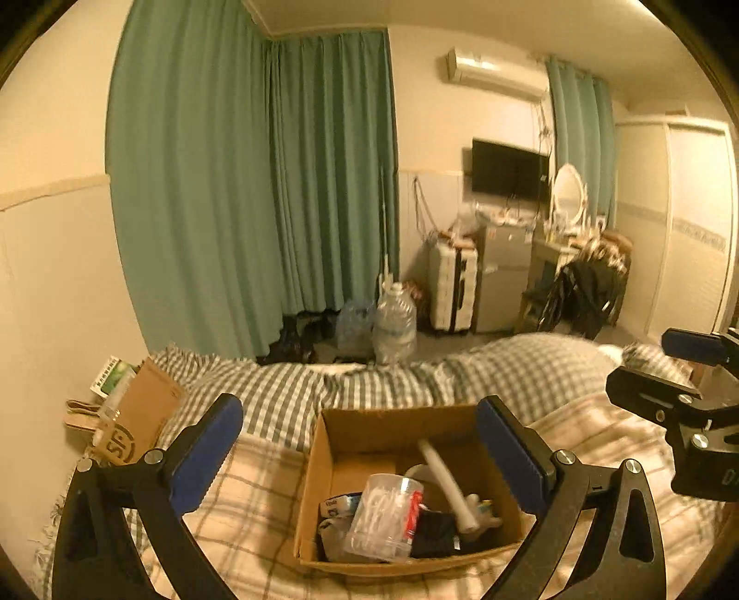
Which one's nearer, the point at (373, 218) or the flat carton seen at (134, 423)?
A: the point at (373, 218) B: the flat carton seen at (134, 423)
B
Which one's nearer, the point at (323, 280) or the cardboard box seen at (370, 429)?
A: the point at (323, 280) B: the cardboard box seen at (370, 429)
B
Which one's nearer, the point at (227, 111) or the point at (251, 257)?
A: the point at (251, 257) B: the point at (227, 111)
B
